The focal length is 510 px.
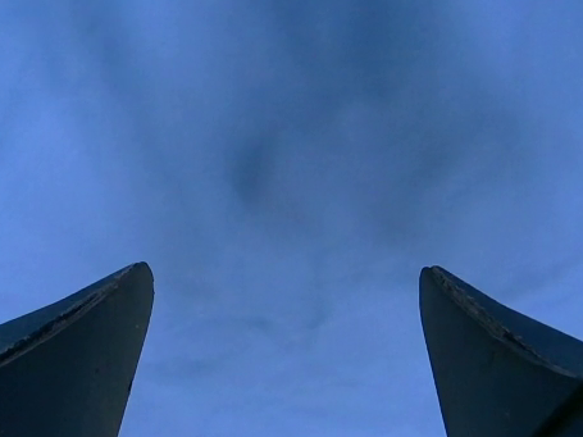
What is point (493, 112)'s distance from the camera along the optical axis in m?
0.174

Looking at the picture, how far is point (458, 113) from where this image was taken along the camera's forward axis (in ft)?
0.577

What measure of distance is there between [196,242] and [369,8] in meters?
0.115

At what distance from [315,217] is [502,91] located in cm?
8.3

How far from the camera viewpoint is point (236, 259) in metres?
0.217

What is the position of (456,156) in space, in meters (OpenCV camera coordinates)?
(0.061, -0.023, 0.184)

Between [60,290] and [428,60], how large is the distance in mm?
190

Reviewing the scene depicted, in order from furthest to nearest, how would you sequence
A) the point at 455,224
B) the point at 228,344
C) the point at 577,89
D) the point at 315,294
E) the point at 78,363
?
the point at 228,344 > the point at 315,294 > the point at 455,224 > the point at 577,89 > the point at 78,363

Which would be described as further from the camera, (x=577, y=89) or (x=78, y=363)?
(x=577, y=89)

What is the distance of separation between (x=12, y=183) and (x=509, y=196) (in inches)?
7.93

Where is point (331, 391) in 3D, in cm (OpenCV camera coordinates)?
(2.0, 8.5, 24.8)

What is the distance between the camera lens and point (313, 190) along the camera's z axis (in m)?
0.197

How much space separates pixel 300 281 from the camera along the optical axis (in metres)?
0.219

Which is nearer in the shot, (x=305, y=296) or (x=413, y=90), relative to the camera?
(x=413, y=90)

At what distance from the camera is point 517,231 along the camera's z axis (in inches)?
7.69

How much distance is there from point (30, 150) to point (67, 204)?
2.6cm

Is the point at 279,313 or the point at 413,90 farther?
the point at 279,313

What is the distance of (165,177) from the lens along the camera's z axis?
0.203 metres

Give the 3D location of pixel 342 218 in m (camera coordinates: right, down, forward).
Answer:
(0.021, 0.000, 0.201)

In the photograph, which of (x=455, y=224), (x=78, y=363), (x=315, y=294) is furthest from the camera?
(x=315, y=294)

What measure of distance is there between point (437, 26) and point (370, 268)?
98mm

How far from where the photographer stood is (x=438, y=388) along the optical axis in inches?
5.08

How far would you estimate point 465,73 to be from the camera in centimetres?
16.9
